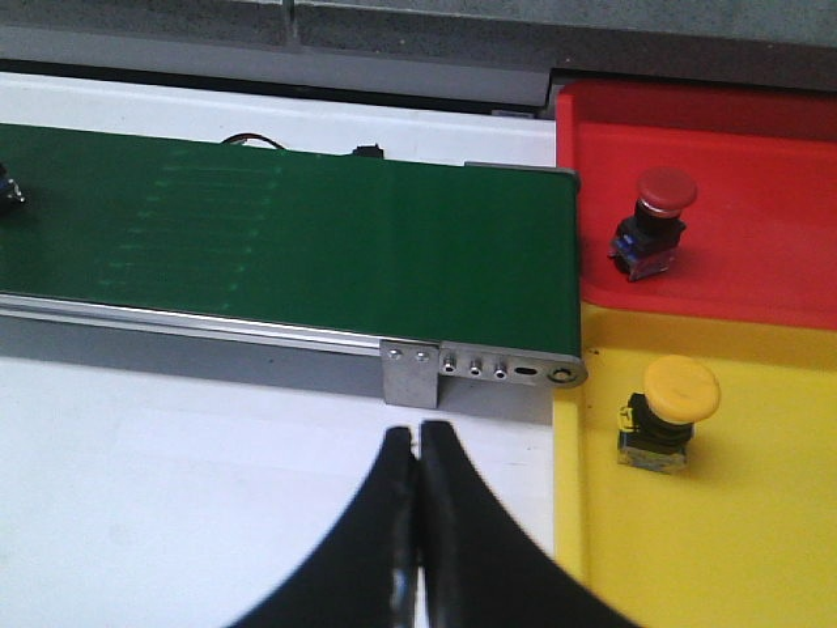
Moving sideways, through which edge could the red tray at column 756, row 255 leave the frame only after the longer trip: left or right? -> left
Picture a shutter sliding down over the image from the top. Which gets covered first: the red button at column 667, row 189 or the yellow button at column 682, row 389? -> the red button
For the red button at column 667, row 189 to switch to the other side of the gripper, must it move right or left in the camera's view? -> left
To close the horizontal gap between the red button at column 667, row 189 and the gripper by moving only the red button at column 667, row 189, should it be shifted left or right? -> left
